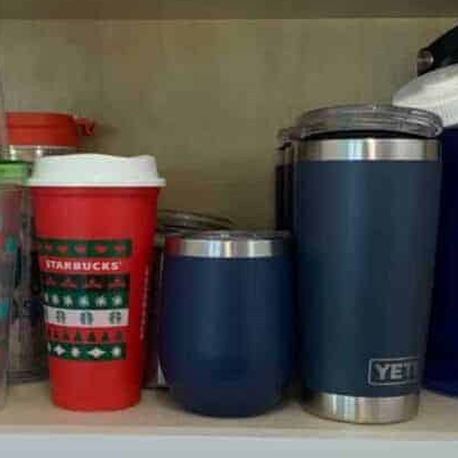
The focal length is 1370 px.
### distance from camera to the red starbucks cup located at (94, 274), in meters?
About 0.77 m.

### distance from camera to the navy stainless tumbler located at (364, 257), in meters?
About 0.75 m.

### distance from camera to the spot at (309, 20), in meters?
About 0.96 m.

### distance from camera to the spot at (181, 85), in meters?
About 0.96 m.

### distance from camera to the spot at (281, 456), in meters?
About 0.73 m.

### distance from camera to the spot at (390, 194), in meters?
About 0.74 m.

